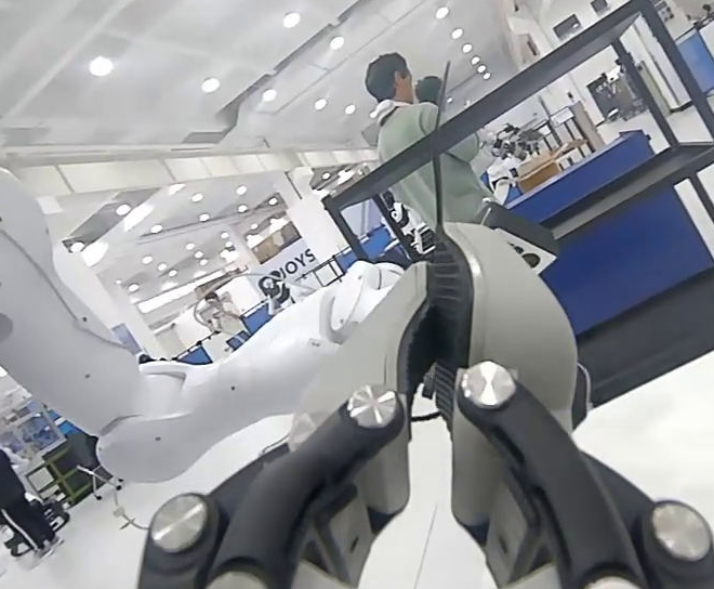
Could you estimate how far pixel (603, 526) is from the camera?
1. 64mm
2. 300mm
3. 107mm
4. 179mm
1

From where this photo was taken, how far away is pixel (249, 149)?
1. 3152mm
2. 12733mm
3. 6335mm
3

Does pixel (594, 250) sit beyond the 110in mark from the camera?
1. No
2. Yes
1

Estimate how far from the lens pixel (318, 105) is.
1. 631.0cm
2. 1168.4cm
1

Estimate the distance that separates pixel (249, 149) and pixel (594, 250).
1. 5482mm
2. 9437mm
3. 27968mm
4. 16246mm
1

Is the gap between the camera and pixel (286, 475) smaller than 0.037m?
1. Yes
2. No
2

